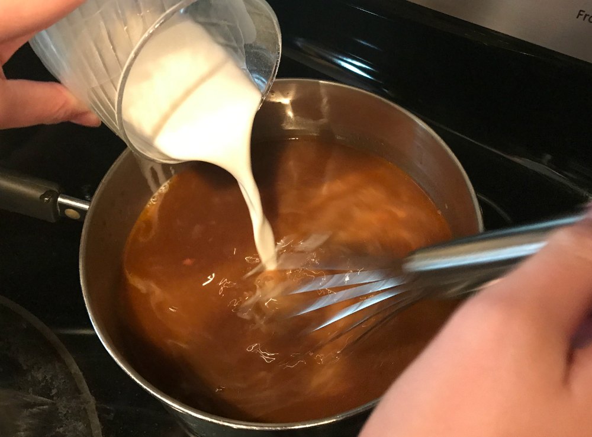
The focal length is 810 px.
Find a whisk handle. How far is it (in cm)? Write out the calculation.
Pixel: (486, 247)
Edge pixels: (403, 267), (584, 215)
Size in pixels = sqrt((584 - 403)**2 + (267 - 215)**2) = 188 px
Real size ~ 7.4 cm
Distance from the camera = focal length * real size / size in pixels = 810 * 7.4 / 188 = 31.9 cm
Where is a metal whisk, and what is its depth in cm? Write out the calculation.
Pixel: (421, 275)
Edge pixels: (286, 315), (582, 216)
Size in pixels = sqrt((582 - 286)**2 + (315 - 216)**2) = 312 px
Real size ~ 14.8 cm
Distance from the camera = focal length * real size / size in pixels = 810 * 14.8 / 312 = 38.4 cm
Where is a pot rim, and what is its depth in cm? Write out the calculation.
Pixel: (191, 409)
Edge pixels: (138, 382), (437, 134)
Size in pixels = sqrt((437 - 138)**2 + (382 - 134)**2) = 388 px
Real size ~ 19.1 cm
Distance from the camera = focal length * real size / size in pixels = 810 * 19.1 / 388 = 39.9 cm
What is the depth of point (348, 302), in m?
0.496
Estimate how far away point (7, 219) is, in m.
0.524
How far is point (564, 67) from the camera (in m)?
0.412
